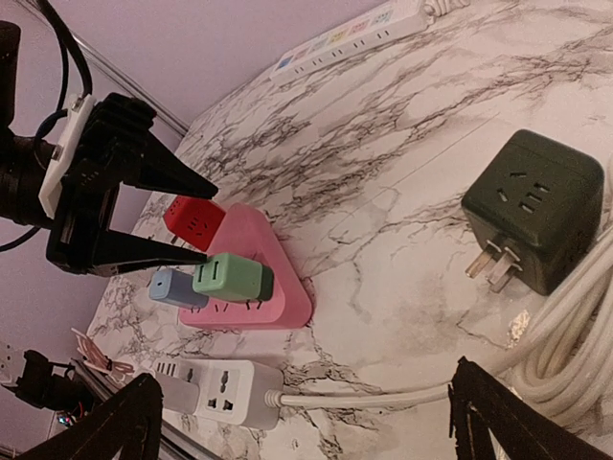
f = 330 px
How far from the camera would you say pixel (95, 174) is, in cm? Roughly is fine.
It's 12 cm away.
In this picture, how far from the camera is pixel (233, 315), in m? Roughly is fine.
About 0.26 m from the camera.
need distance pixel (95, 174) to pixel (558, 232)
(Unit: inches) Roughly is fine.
I get 8 in.
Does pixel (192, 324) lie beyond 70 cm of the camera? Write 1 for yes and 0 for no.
0
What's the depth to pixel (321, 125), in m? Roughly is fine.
Maybe 0.39 m.
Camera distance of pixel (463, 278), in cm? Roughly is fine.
18 cm or so.
